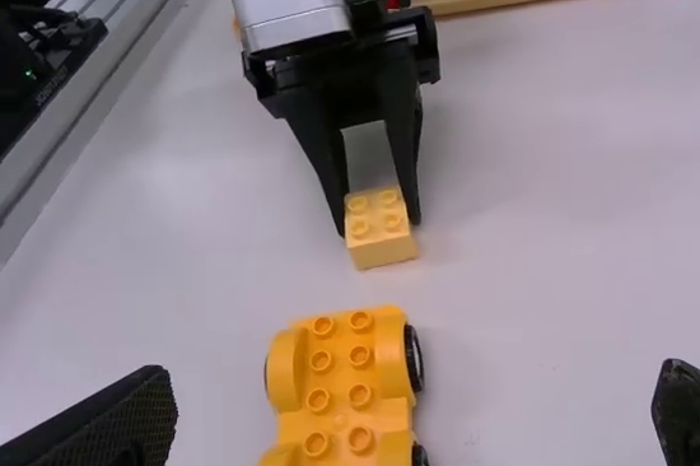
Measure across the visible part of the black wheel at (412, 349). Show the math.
Actual span ≈ 2.6 cm
Opposite edges: (409, 324), (418, 391)
Span in pixels = √((418 − 409)² + (391 − 324)²) = 68 px
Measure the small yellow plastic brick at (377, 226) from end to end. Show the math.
Actual span ≈ 3.9 cm
Opposite edges: (369, 191), (386, 264)
Span in pixels = √((386 − 369)² + (264 − 191)²) = 75 px
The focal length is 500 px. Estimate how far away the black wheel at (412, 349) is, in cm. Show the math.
Depth = focal length × actual span / span in pixels = 500 × 2.6 / 68 = 19.1 cm
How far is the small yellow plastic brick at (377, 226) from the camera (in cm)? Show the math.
Depth = focal length × actual span / span in pixels = 500 × 3.9 / 75 = 26.0 cm
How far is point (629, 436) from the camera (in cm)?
18.4
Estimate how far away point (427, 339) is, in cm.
22.5
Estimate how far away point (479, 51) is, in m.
0.370
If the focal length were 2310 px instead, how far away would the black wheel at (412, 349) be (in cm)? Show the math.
Depth = focal length × actual span / span in pixels = 2310 × 2.6 / 68 = 88.3 cm
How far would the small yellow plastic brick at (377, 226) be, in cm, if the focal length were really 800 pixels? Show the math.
Depth = focal length × actual span / span in pixels = 800 × 3.9 / 75 = 41.6 cm
